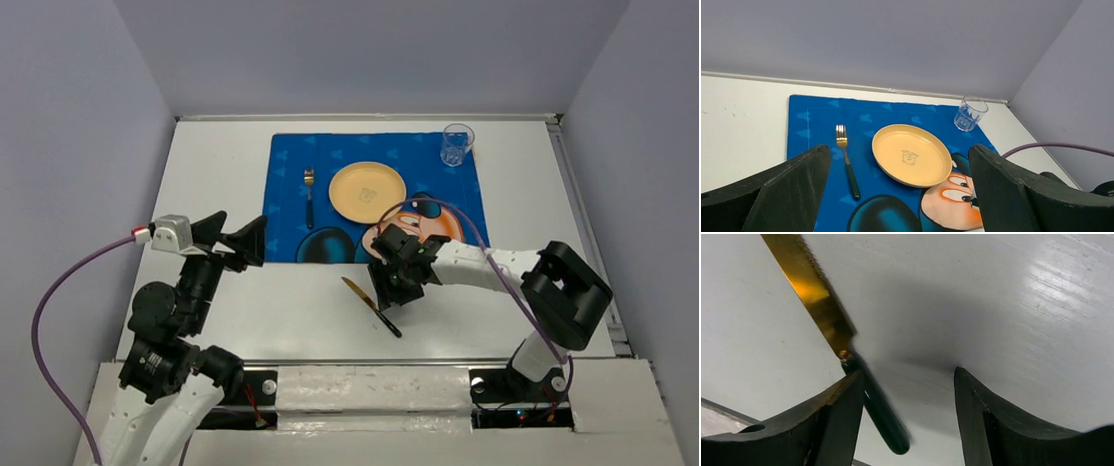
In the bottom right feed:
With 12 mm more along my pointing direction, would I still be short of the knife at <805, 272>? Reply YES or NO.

YES

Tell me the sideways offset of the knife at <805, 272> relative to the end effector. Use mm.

About 49 mm left, I think.

